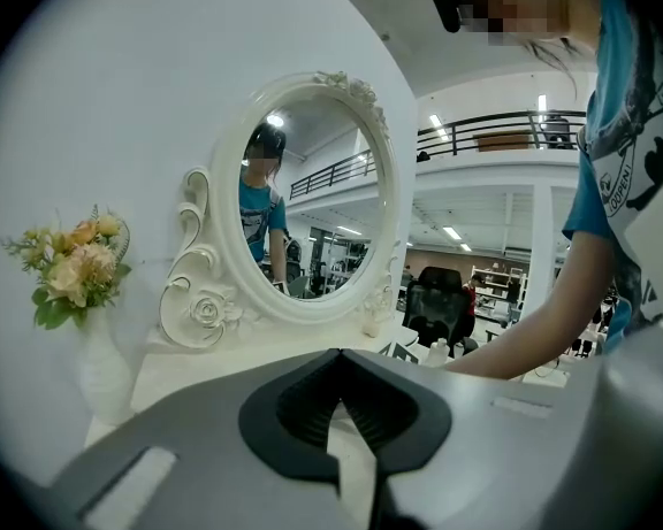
Q1. Find the distance between the point at column 432, row 237 and the camera. (Unit: centimetres) Just the number.
A1. 453.2

Q2. Find the distance between the point at column 394, row 205 and the camera. (Unit: centimetres) Just the number.
A2. 56.4

Q3. Find the distance between the point at column 408, row 296 and the camera. (Unit: centimetres) Just the number.
A3. 137.1

Q4. Find the distance between the point at column 446, row 344 and the camera. (Unit: centimetres) Just the number.
A4. 49.2

Q5. Find the distance between the point at column 366, row 340 and the camera. (Unit: centimetres) Just the number.
A5. 46.6

